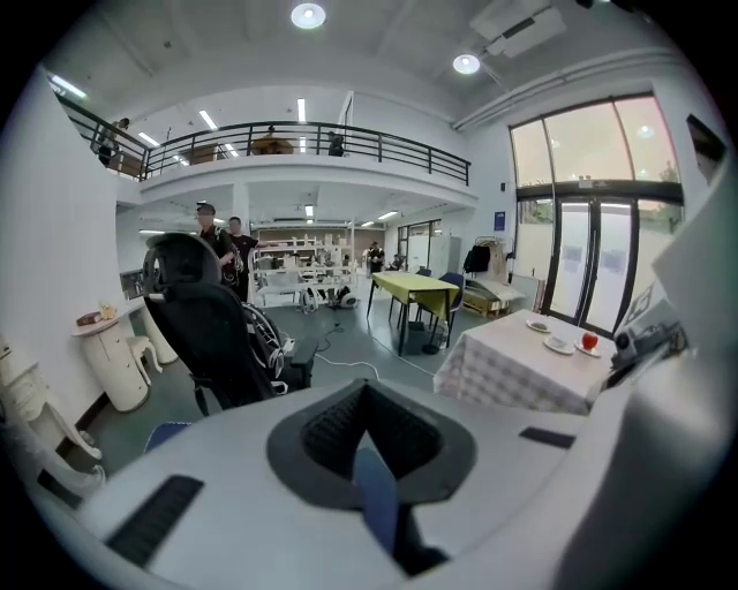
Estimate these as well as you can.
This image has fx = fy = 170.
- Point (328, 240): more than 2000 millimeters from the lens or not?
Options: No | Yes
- Yes
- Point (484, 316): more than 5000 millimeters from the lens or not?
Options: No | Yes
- No
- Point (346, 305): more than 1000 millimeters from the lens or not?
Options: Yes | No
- Yes
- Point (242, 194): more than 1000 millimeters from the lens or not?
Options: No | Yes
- Yes
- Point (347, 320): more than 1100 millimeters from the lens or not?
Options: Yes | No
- Yes
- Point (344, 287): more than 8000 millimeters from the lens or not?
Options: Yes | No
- No
